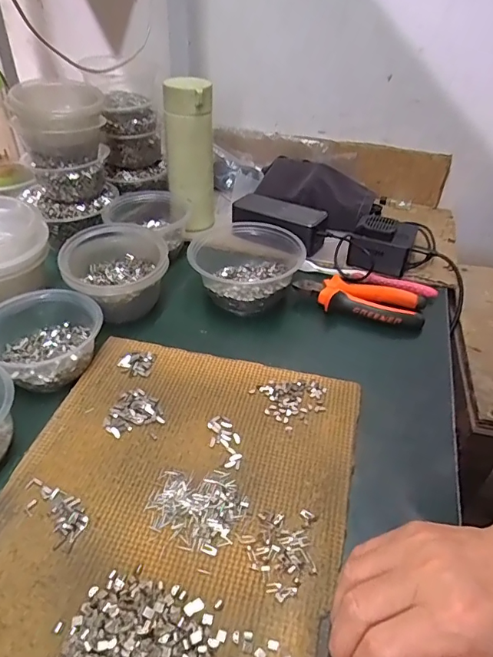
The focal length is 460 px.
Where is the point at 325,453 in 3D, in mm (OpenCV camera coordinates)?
(67, 106, 388)

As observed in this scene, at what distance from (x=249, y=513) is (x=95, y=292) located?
0.277 metres

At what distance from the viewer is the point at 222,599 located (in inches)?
11.92

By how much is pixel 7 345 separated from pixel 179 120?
1.142 ft

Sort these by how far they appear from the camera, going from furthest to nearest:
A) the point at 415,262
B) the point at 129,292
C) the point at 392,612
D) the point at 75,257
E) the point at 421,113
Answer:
the point at 421,113 → the point at 415,262 → the point at 75,257 → the point at 129,292 → the point at 392,612

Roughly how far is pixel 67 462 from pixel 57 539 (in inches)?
2.53

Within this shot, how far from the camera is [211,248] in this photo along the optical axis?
2.128ft

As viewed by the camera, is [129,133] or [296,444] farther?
[129,133]

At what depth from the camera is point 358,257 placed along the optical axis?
1.937 feet

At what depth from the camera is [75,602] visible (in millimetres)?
300

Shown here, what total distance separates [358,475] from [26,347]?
0.350 m

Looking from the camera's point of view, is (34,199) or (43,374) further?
(34,199)

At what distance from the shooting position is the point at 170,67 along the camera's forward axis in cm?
66.6

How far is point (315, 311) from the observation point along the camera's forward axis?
55.4 cm

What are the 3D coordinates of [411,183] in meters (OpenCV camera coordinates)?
(0.266, -0.234, 0.737)

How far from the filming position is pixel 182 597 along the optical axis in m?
0.301

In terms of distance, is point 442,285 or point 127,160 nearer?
point 442,285

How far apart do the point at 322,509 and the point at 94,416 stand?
0.704 feet

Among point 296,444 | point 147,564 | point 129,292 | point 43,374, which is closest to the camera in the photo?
point 147,564

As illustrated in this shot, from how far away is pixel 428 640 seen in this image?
8.75 inches

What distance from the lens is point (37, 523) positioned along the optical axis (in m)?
0.342

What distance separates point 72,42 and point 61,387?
657mm

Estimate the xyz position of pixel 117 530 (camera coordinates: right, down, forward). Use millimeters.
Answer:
(-95, 149, 338)
